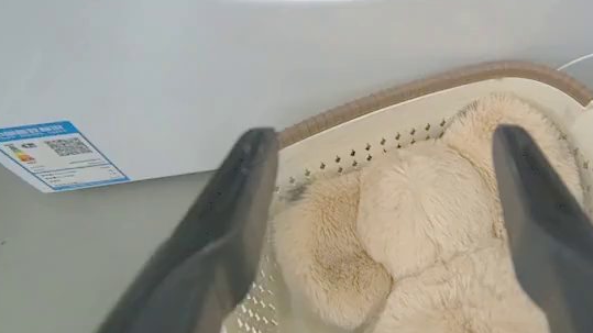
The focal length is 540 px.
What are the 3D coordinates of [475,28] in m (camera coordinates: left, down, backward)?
(-0.120, -0.094, -0.348)

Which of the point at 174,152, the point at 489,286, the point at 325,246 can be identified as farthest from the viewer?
the point at 174,152

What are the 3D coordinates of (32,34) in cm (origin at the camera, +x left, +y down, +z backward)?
(15.5, -7.9, -34.5)

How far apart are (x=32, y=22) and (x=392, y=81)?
23.2cm

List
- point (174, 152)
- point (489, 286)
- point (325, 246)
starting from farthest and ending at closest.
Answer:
1. point (174, 152)
2. point (325, 246)
3. point (489, 286)

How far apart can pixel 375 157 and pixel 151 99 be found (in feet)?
0.55

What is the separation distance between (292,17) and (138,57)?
105 millimetres

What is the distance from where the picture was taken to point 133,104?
16.33 inches

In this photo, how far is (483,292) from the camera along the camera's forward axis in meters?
0.35

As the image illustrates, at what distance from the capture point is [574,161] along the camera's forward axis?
390mm

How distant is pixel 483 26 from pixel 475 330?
201mm

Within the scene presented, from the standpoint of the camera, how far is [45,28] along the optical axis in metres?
0.34

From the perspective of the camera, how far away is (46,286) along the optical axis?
53.6 centimetres

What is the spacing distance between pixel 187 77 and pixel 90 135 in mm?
109

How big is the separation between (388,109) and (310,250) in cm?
11.5

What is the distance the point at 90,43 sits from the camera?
0.35 metres

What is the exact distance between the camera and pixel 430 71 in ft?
1.28

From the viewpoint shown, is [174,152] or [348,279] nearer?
[348,279]

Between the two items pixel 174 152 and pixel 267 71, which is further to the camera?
pixel 174 152

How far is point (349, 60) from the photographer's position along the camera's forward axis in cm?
37.6

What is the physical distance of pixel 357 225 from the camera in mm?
404

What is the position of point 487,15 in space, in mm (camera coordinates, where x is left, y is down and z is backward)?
(-126, -100, -338)
